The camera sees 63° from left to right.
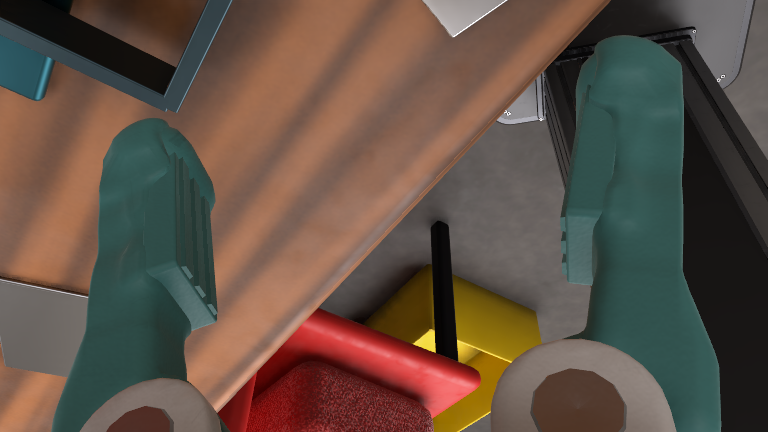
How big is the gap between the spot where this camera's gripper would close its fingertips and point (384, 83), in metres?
0.17

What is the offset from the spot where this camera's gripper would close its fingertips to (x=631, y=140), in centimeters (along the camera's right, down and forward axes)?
(3.7, 0.7, -3.0)

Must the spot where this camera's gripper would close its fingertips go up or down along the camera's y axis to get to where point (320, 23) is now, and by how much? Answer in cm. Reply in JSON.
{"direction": "up", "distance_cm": 6.3}

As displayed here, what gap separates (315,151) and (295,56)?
0.176 ft

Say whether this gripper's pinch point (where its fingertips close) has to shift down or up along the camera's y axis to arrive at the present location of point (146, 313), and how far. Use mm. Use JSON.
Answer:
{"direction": "down", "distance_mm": 32}

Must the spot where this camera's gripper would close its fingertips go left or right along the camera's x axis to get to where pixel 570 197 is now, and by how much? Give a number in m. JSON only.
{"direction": "right", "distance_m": 0.026}

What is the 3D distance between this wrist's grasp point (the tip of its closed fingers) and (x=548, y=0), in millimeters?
164

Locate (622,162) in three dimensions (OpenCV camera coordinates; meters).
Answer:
(0.034, -0.008, 0.089)

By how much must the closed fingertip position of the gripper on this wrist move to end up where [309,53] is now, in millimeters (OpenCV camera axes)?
(-32, -53, 151)

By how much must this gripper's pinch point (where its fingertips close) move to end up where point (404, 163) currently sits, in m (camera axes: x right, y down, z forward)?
(0.011, -0.009, 0.195)

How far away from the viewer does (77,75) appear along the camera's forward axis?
0.931 feet

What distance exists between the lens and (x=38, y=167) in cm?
32.4

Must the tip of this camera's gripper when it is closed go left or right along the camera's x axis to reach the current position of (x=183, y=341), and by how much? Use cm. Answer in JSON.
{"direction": "left", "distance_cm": 3.1}

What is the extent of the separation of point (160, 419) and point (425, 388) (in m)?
1.25

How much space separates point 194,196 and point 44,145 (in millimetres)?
241

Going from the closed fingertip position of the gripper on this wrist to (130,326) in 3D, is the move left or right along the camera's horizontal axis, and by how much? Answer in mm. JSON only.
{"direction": "left", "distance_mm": 35}

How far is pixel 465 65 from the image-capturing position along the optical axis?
0.28 metres

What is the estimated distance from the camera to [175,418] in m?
0.07

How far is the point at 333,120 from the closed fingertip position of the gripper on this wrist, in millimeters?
180

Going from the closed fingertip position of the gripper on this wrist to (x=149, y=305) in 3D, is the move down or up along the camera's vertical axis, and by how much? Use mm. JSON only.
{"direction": "down", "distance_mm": 31}
